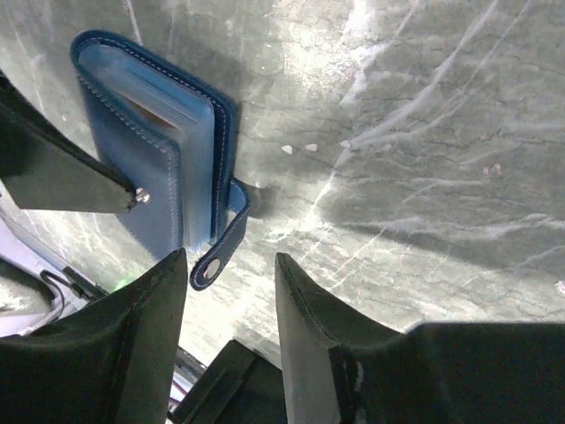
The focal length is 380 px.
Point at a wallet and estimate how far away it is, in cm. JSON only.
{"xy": [163, 119], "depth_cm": 14.2}
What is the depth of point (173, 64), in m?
0.15
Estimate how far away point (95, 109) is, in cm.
15.8
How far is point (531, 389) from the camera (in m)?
0.03
